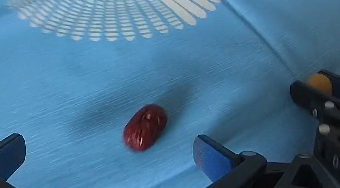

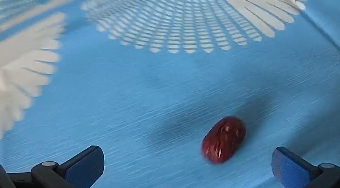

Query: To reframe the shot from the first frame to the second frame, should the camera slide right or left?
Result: Left.
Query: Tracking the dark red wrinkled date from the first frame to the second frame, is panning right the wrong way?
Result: No.
